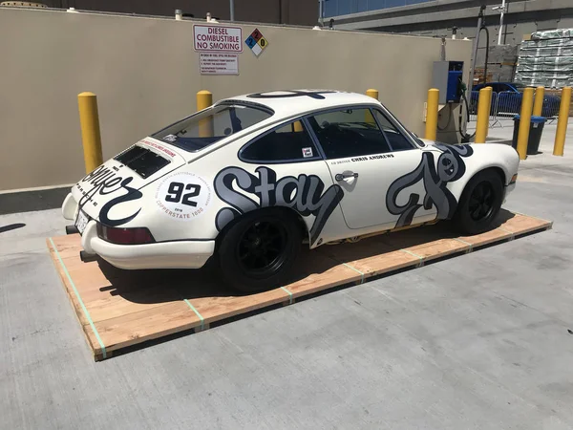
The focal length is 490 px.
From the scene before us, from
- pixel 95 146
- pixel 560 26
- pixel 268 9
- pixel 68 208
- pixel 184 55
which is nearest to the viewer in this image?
pixel 68 208

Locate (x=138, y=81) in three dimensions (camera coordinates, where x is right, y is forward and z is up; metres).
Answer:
(-2.08, 6.88, 1.88)

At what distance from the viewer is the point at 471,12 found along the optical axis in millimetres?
39375

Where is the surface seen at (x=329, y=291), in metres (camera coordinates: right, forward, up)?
(0.35, 3.88, -0.61)

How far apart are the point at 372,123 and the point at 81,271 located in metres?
2.75

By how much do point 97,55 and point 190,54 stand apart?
51.8 inches

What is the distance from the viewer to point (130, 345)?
306 centimetres

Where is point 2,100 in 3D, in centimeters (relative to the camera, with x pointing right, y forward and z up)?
(-349, 600, 140)

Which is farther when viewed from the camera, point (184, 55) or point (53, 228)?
point (184, 55)

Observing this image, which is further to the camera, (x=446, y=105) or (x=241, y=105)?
(x=446, y=105)

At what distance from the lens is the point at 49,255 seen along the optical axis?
184 inches

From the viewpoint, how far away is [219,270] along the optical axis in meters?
3.48

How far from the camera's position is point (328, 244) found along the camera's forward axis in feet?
14.1

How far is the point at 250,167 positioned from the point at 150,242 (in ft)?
2.96

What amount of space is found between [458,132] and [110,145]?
7408 mm

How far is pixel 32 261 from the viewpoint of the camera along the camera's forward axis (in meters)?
4.52

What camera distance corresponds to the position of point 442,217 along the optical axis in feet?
15.1

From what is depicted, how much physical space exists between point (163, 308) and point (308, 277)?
1174 mm

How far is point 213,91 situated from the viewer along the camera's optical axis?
7.54 m

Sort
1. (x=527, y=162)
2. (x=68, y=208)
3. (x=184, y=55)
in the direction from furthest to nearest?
(x=527, y=162) > (x=184, y=55) > (x=68, y=208)

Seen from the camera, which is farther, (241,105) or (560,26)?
(560,26)

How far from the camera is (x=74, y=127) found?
654 centimetres

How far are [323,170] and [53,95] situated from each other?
431 centimetres
